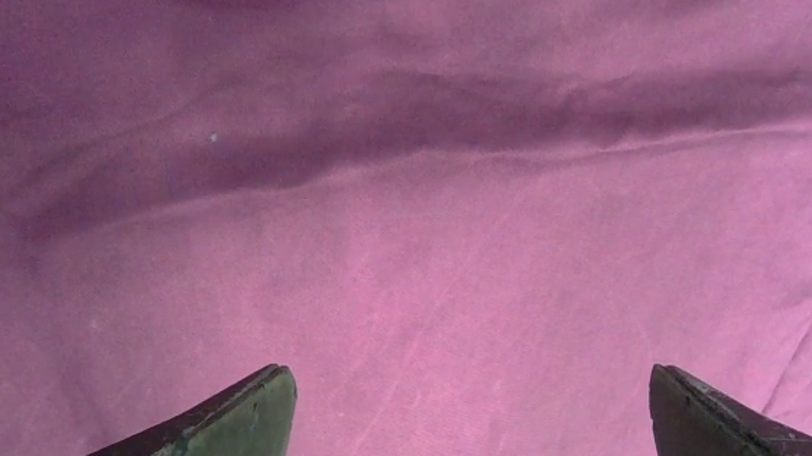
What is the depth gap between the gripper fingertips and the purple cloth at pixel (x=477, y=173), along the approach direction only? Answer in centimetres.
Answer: Approx. 6.5 centimetres.
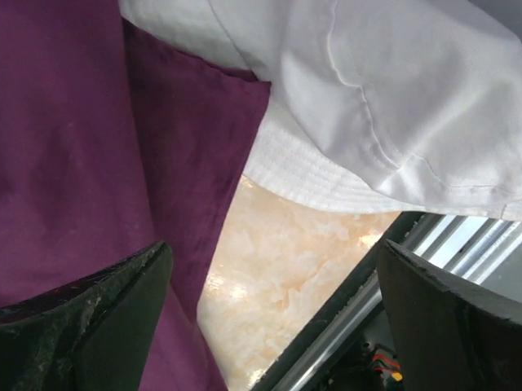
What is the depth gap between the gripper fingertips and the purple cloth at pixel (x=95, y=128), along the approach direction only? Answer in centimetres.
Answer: Approx. 8.0 centimetres.
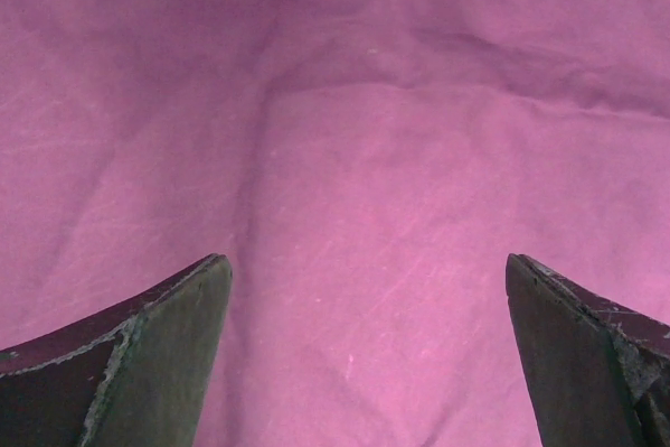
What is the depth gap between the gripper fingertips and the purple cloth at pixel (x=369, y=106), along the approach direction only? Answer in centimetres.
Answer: Approx. 9.2 centimetres.
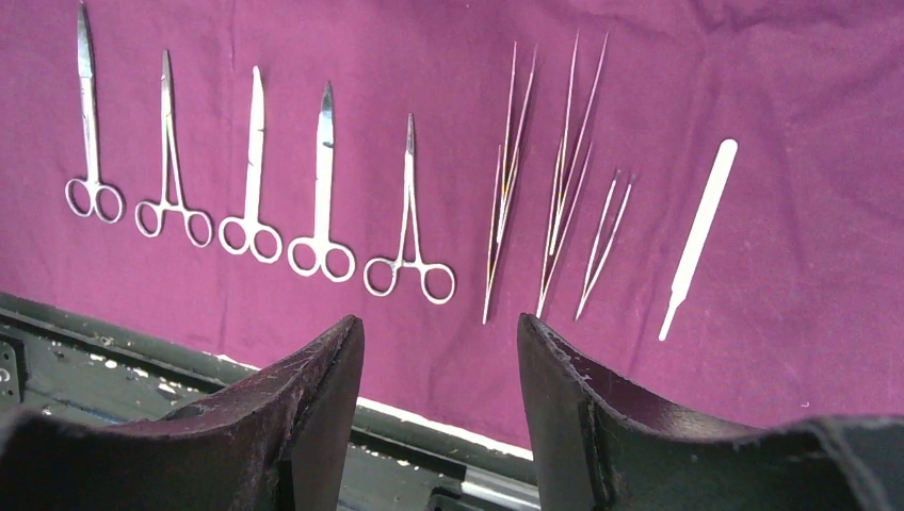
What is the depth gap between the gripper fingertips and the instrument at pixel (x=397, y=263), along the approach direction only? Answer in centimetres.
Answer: Approx. 12.4 centimetres.
